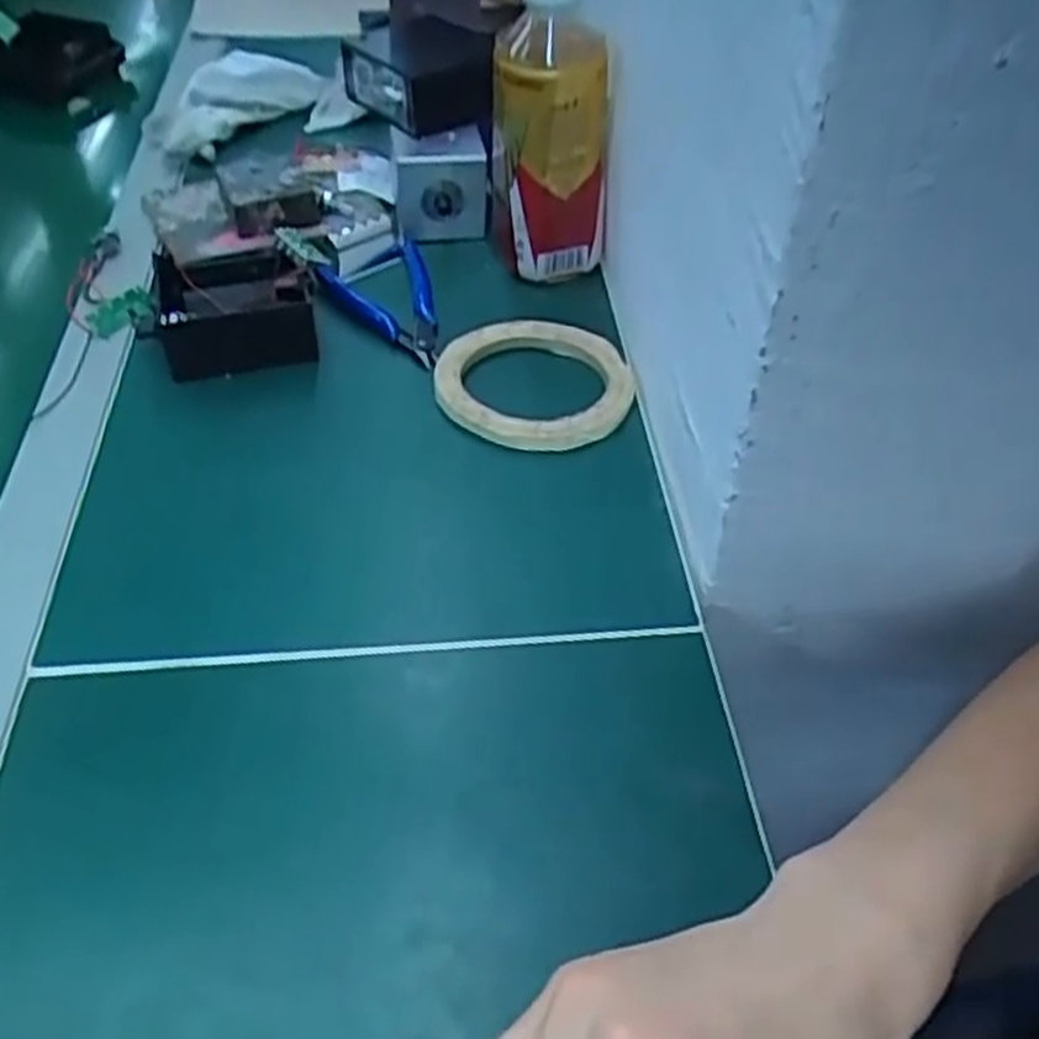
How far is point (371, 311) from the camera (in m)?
0.617
